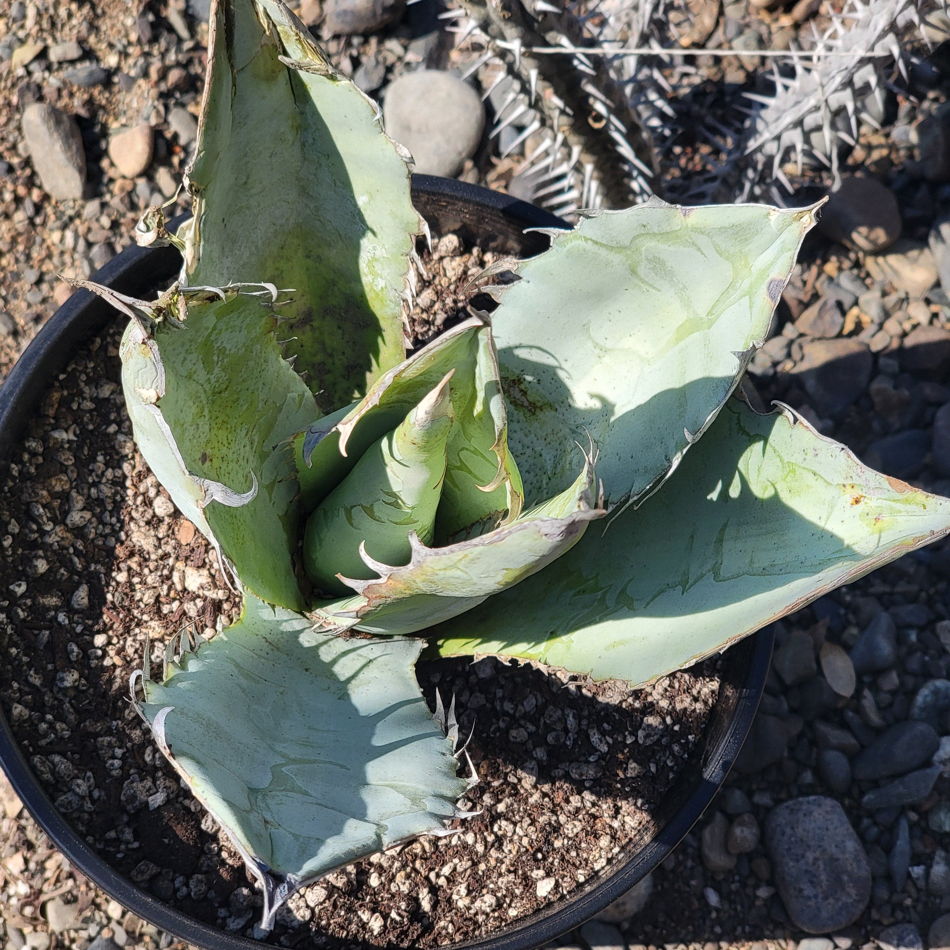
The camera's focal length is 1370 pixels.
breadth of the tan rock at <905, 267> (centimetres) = 2.8
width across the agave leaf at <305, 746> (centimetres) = 10.9
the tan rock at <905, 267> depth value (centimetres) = 78.2
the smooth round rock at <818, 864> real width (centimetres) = 4.6
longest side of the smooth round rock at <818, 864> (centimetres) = 6.7
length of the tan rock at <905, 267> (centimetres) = 4.2
